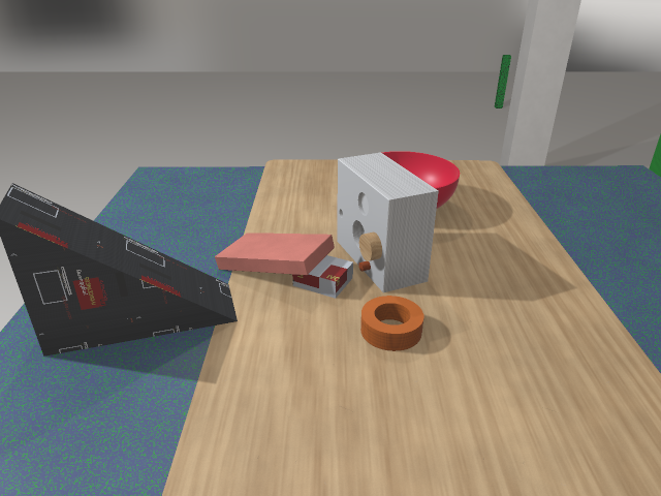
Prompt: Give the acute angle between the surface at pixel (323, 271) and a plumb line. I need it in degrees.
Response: 90

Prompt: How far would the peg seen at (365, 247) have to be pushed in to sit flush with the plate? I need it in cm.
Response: 1.2

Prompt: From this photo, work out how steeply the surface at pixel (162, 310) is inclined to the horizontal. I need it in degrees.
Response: 90

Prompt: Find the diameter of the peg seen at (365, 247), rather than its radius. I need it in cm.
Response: 2.7

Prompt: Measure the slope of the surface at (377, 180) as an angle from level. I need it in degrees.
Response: 0

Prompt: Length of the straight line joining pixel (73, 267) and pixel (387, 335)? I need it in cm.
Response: 25.8

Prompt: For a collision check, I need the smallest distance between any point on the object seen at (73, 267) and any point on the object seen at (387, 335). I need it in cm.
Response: 11.4

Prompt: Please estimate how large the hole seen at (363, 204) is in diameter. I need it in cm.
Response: 2.4

